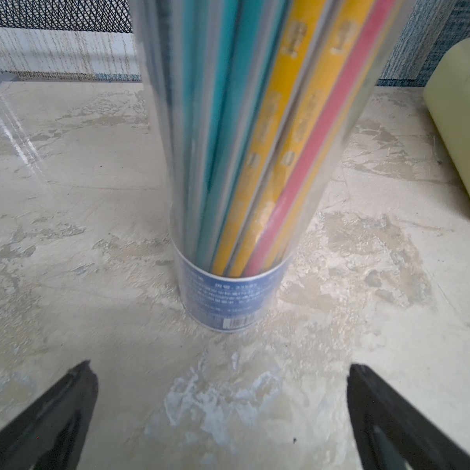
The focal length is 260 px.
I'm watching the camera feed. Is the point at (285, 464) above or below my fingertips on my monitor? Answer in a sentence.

The point at (285, 464) appears below the fingertips in the photo.

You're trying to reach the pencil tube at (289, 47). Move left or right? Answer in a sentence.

Relative to the gripper, the pencil tube at (289, 47) is on the right.

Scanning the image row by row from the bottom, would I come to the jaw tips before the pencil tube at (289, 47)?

Yes.

